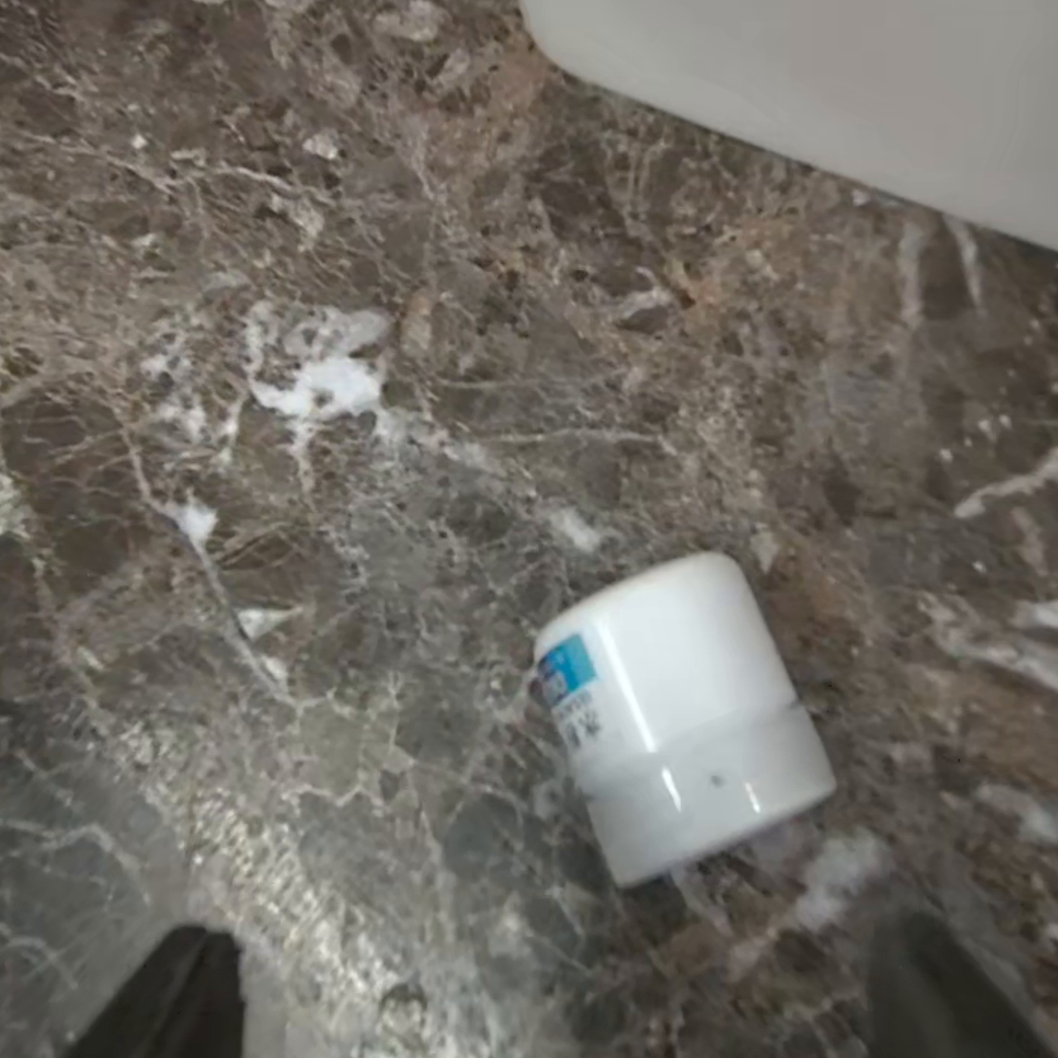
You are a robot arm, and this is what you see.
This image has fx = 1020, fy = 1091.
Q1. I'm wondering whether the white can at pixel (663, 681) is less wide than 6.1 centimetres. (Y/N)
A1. Y

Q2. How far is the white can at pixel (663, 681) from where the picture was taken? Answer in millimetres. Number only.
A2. 136

